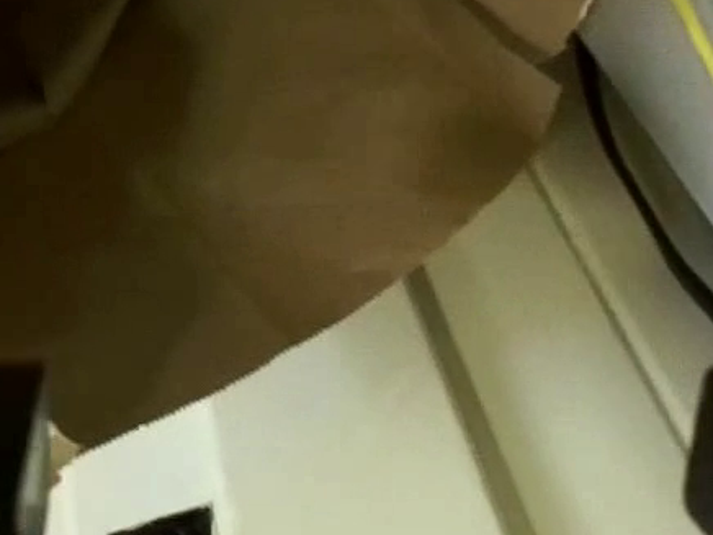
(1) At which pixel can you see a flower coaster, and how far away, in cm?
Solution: I can't answer that: there isn't a flower coaster in the photo.
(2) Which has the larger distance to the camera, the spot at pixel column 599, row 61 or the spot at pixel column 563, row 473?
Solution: the spot at pixel column 599, row 61
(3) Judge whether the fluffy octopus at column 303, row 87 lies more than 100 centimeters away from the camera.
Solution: I don't see any fluffy octopus in this image.
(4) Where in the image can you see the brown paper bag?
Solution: column 213, row 164
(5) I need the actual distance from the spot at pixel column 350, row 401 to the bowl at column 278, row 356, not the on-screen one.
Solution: I don't see any bowl in this image.
